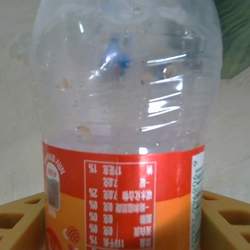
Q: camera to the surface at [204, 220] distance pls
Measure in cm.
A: Maybe 6.8 cm.
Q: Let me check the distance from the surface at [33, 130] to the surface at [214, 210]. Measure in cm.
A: My estimate is 25.0 cm.
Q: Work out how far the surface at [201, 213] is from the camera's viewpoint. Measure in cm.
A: That's 6.9 cm.
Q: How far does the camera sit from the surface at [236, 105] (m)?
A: The depth is 0.370 m.
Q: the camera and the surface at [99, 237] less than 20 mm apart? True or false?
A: False
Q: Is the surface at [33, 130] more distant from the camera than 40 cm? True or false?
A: False
